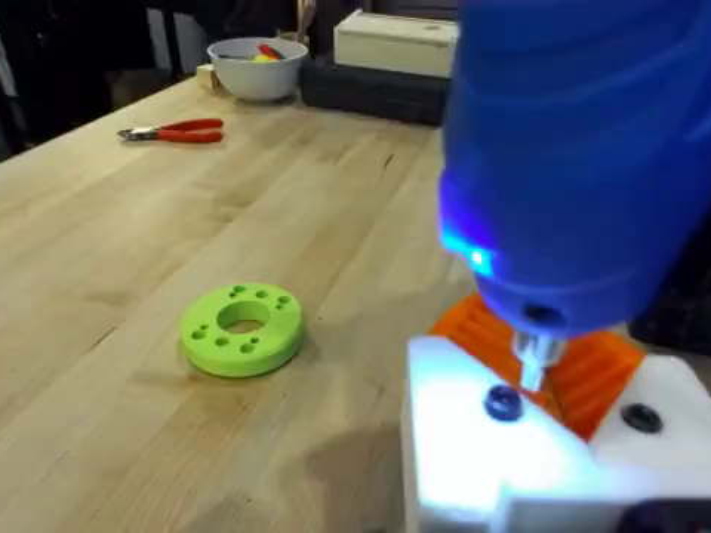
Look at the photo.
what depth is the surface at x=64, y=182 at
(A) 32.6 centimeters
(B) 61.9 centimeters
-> (B)
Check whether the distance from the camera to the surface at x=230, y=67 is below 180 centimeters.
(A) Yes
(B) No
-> (A)
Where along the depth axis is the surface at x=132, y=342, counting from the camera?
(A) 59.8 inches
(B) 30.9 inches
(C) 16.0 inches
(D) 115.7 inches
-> (C)
